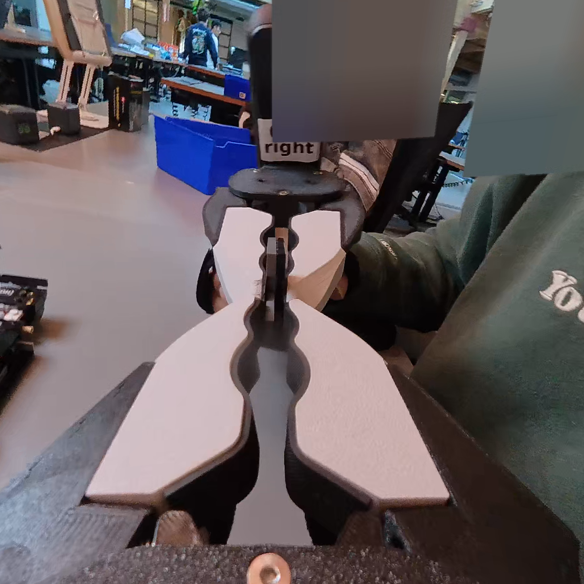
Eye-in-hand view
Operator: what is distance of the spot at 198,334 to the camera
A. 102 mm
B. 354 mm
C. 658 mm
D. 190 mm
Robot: A. 102 mm
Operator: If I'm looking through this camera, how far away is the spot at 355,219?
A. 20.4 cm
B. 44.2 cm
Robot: A. 20.4 cm
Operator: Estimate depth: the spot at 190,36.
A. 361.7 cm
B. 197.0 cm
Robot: A. 361.7 cm
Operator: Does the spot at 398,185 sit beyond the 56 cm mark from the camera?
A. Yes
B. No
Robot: A. Yes
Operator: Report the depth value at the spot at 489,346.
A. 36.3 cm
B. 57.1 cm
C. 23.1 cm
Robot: C. 23.1 cm
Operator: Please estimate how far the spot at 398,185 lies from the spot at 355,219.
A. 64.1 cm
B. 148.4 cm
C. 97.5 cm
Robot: C. 97.5 cm
